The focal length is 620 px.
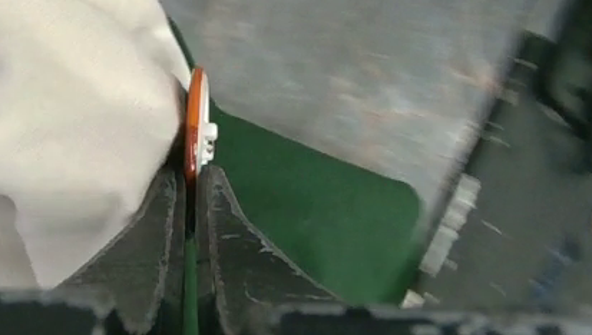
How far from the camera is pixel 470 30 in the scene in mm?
279

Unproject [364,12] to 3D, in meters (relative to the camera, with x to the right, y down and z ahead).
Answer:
(0.027, -0.063, 0.251)

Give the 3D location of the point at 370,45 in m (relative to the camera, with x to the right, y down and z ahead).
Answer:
(0.029, -0.049, 0.252)

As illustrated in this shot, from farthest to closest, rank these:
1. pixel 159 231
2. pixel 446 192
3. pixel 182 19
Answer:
pixel 446 192, pixel 182 19, pixel 159 231

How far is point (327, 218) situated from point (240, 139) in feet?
0.147

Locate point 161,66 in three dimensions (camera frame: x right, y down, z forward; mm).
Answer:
(-29, -22, 131)

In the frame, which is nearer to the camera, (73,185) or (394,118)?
(73,185)

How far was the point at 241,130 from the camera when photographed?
22.1cm

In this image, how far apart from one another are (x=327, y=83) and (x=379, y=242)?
0.064 m

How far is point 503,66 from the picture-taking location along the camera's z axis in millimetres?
289

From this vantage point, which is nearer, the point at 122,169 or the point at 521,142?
the point at 122,169

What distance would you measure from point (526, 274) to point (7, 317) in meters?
0.286

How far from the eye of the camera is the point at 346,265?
241 mm

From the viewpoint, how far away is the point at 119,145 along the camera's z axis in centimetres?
12.1

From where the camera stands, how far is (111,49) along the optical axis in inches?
4.76

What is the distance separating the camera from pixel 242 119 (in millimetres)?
223

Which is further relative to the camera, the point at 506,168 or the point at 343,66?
the point at 506,168

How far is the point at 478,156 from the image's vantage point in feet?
0.919

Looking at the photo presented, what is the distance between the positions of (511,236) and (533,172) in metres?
0.032

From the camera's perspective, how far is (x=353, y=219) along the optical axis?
0.242m

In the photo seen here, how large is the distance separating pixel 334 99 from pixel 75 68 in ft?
0.458

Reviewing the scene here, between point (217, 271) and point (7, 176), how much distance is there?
0.169ft

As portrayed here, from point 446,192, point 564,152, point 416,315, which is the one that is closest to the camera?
point 416,315
